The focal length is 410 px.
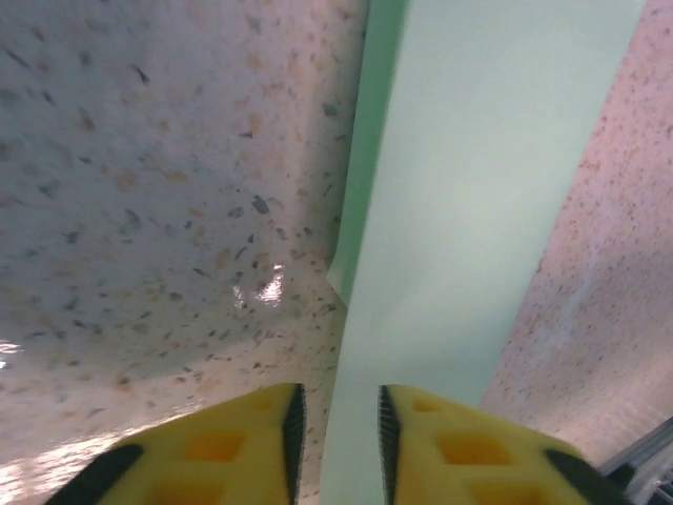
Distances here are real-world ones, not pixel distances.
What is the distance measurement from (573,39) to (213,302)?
12.8cm

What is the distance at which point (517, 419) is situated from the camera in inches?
8.88

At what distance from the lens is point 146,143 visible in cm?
7.6

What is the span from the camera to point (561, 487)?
0.053m

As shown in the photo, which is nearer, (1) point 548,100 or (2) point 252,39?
(2) point 252,39

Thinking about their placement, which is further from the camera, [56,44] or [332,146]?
[332,146]

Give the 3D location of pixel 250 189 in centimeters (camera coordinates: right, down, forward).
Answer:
(-1.9, -1.4, 9.0)

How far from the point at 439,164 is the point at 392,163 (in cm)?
1.6

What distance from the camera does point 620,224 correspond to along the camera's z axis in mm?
192

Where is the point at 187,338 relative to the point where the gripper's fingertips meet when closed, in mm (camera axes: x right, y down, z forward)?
(-37, -14, 4)

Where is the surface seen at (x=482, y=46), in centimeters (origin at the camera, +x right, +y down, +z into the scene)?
(3.7, -5.2, 10.4)

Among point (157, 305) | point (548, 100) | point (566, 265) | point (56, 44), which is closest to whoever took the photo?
point (56, 44)

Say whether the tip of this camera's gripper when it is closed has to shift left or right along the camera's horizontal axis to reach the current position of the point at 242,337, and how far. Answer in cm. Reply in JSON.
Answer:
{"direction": "left", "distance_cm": 2.6}

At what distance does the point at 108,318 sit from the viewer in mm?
86

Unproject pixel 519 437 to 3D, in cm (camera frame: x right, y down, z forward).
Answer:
(3.0, 3.0, 6.5)

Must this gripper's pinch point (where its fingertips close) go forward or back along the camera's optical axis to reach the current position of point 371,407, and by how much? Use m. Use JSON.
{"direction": "forward", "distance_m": 0.051}

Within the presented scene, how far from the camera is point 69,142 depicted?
70 millimetres

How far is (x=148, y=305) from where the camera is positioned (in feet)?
0.292

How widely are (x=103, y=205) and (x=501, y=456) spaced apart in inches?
3.22

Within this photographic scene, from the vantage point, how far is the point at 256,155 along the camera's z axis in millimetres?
88

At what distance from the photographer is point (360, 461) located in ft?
0.514

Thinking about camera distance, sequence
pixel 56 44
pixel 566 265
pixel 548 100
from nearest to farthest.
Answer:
pixel 56 44 < pixel 548 100 < pixel 566 265

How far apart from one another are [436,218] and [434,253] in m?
0.012

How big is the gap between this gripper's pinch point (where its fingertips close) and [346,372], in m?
0.035

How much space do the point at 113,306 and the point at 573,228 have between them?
0.171 metres

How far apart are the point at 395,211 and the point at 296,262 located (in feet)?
0.099
